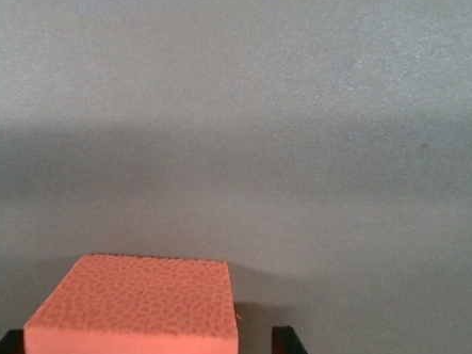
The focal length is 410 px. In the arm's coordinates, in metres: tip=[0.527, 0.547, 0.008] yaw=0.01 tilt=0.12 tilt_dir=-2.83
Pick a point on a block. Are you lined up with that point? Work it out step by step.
Block: pixel (132, 339)
Where the gripper would land: (152, 334)
Gap right in the picture ~ 0.003 m
Gap up in the picture ~ 0.024 m
Picture right, in the arm's axes = (cos(yaw), sin(yaw)) = (cos(0.01), sin(0.01)) = (1.000, 0.010)
Picture up, in the arm's axes = (-sin(yaw), cos(yaw)) = (-0.010, 1.000)
Move = gap right * picture right + gap up * picture up = 0.003 * (1.000, 0.010) + 0.024 * (-0.010, 1.000) = (0.003, 0.024) m
Target = tip + move = (0.527, 0.547) + (0.003, 0.024) = (0.530, 0.571) m
Length of the move = sqrt(0.003**2 + 0.024**2) = 0.024 m
Lined up (within 0.02 m)? 0.024 >= 0.02, so no
